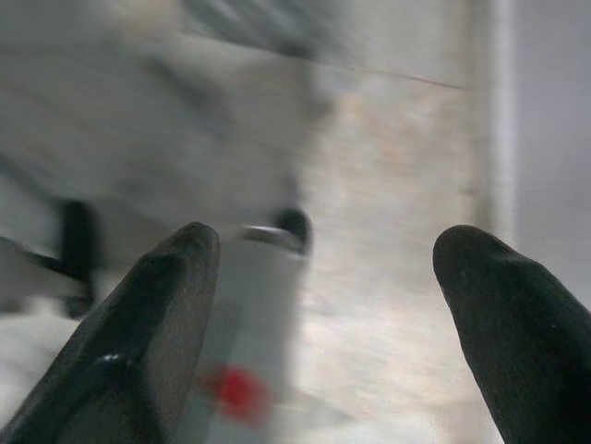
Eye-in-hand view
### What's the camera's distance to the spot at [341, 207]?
0.643 m

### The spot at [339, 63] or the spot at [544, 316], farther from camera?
the spot at [339, 63]

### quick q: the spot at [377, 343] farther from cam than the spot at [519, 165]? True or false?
true

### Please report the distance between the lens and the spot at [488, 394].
0.078 m

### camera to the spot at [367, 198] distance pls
0.644 m

